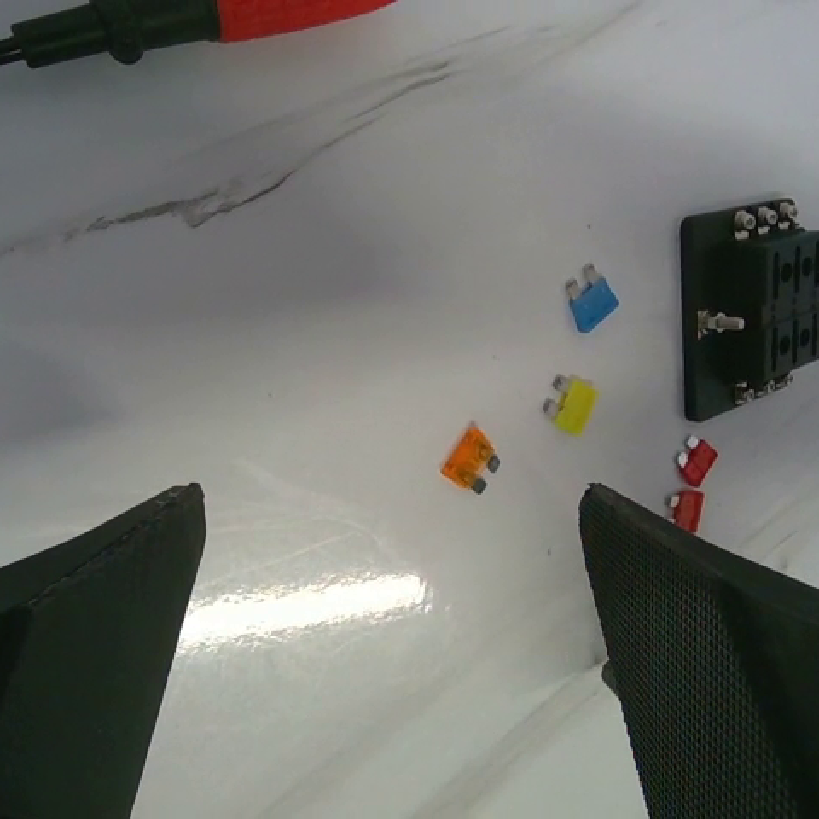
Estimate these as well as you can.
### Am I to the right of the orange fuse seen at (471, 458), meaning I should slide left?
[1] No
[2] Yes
1

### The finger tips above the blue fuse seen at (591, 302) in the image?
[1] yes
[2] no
2

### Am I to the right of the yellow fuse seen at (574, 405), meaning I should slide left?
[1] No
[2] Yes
1

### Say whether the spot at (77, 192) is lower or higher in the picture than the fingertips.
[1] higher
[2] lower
1

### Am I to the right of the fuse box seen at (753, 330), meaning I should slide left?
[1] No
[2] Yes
1

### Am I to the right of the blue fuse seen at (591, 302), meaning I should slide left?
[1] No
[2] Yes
1

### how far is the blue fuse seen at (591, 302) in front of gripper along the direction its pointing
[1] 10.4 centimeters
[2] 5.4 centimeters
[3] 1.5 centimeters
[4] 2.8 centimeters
1

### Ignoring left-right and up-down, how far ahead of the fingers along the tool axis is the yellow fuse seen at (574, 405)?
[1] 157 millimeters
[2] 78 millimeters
2

